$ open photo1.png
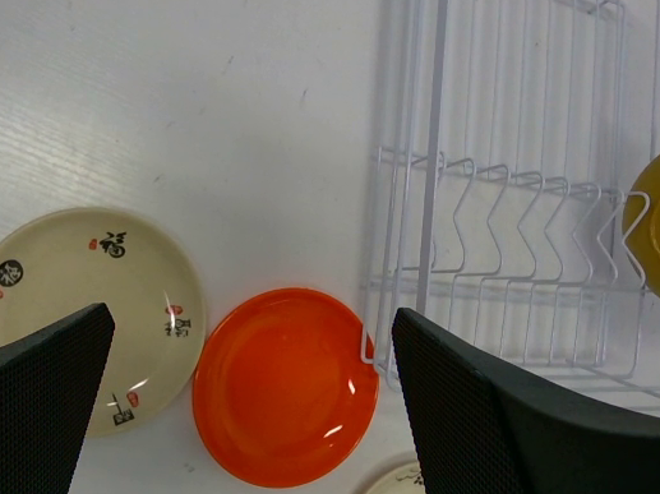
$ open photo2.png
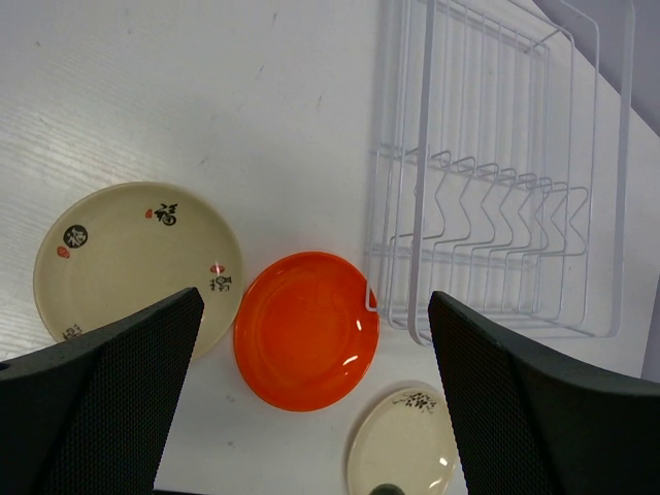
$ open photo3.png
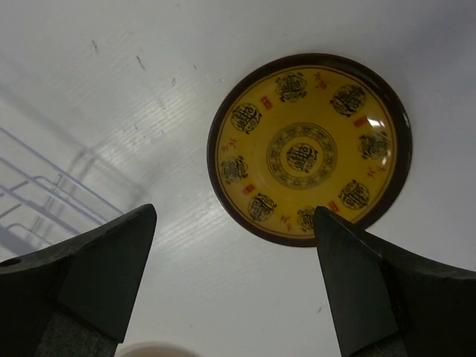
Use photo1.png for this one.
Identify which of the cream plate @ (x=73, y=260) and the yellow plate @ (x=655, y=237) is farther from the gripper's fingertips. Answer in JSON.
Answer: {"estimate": "yellow plate"}
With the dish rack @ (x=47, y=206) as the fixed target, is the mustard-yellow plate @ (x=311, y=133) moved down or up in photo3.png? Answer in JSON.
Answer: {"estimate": "down"}
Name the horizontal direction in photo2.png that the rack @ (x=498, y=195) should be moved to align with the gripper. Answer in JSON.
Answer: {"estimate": "left"}
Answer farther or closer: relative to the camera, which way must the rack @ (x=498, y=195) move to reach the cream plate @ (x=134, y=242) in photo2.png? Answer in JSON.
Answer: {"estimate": "closer"}
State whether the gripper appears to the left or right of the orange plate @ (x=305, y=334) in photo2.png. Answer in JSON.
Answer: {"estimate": "right"}
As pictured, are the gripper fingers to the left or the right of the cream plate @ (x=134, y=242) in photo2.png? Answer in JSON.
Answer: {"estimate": "right"}
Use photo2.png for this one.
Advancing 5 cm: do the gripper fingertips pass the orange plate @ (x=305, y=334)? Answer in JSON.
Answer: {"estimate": false}
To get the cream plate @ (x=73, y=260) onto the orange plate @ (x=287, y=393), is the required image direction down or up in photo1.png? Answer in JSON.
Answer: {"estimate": "down"}
